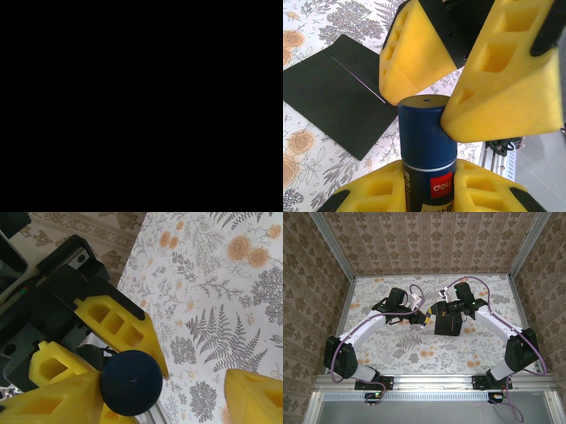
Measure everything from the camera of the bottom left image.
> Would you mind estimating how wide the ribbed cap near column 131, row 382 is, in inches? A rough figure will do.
1 inch
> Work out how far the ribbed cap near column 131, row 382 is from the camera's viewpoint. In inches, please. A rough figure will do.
3 inches
